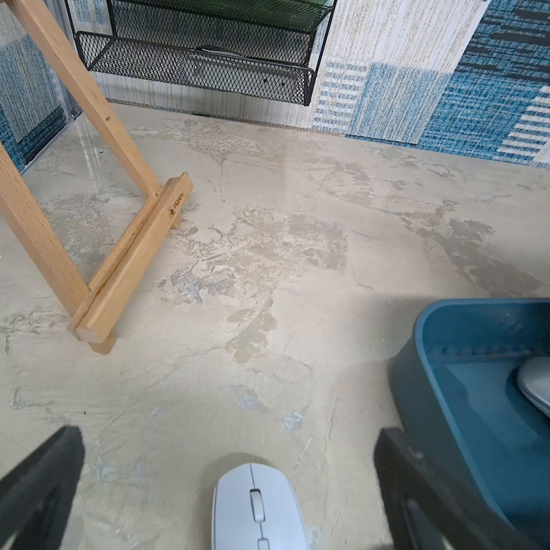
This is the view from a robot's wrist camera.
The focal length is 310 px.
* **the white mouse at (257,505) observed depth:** 7.3in
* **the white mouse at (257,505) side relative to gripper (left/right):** right
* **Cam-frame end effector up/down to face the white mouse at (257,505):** down
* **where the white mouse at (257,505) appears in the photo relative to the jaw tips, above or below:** below
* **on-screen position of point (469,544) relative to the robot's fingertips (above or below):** below
